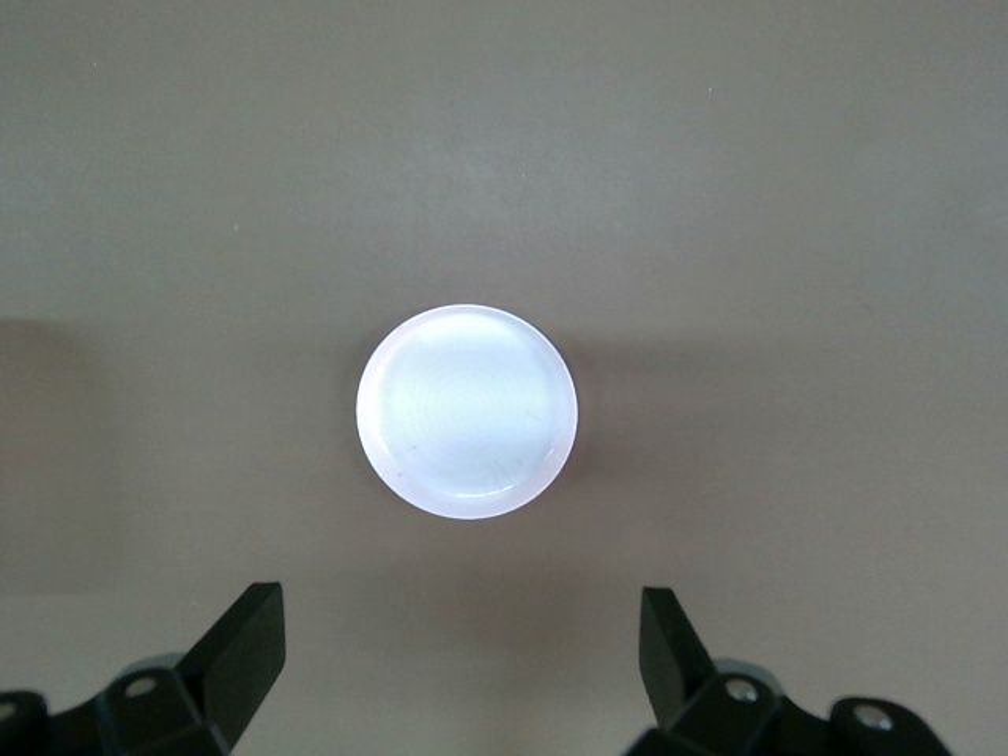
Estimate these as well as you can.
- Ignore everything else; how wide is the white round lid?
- 7.4 in
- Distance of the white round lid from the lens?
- 20.8 in
